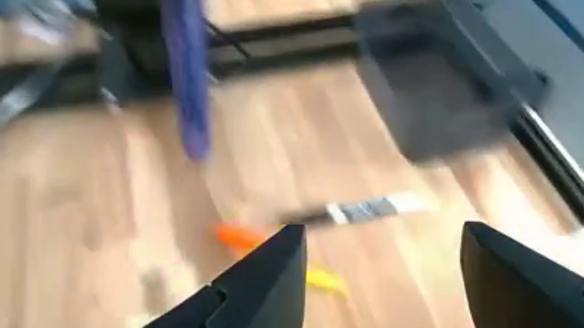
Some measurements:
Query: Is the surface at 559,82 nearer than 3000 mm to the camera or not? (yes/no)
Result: Yes
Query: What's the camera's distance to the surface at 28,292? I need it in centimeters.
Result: About 40.9 cm.
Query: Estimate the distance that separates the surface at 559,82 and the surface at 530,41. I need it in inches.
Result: Somewhere around 10.7 in.
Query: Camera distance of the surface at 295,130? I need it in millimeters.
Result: 517 mm from the camera.
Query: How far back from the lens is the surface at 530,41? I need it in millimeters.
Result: 1989 mm.
